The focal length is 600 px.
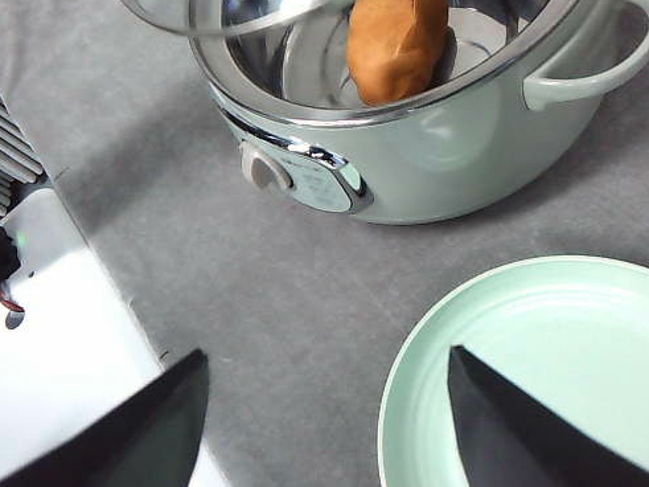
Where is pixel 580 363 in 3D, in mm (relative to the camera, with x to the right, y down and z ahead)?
(139, 65, 329)

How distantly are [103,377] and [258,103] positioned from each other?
0.249 m

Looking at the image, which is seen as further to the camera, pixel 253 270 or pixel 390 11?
pixel 253 270

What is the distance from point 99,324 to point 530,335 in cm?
31.4

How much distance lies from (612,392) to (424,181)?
14.8 cm

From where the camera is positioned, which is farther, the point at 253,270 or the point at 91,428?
the point at 253,270

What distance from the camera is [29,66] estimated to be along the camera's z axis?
0.625 metres

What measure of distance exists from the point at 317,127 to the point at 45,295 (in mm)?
317

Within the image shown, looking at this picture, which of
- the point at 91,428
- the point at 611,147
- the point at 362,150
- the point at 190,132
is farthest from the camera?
the point at 190,132

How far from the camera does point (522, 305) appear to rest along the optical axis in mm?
346

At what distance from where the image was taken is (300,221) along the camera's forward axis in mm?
434

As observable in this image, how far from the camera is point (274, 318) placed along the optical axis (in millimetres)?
412

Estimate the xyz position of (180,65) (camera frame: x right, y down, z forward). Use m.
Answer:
(-0.132, -0.163, 0.544)

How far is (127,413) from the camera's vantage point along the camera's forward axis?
0.097 meters

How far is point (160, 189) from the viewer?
49.5 cm

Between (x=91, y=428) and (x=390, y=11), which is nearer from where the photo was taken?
(x=91, y=428)

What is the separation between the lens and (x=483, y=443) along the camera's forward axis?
10.3cm

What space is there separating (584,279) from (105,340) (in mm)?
338

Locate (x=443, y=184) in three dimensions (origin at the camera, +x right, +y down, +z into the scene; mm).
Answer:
(66, -33, 329)

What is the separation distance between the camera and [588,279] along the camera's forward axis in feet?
1.090

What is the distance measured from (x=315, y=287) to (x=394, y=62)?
0.157m

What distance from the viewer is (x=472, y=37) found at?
40.5 cm

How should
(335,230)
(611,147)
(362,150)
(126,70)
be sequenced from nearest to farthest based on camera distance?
(362,150)
(611,147)
(335,230)
(126,70)
